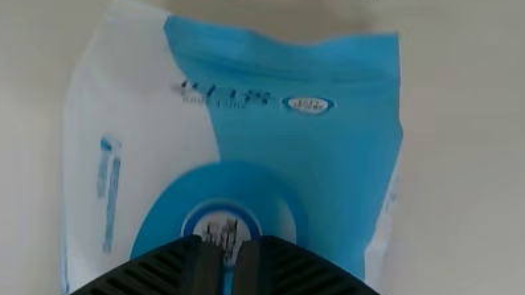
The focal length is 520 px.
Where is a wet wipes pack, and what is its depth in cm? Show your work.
Pixel: (229, 135)
Endpoints: (65, 145), (398, 148)
Size in the image = sqrt((398 - 65)^2 + (148 - 145)^2) = 333 px
Physical size ≈ 8.1 cm
Distance from the camera = focal length * physical size / size in the image = 520 * 8.1 / 333 = 12.6 cm
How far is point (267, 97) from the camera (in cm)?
12.4
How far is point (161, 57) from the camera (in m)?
0.129
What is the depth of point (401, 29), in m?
0.154
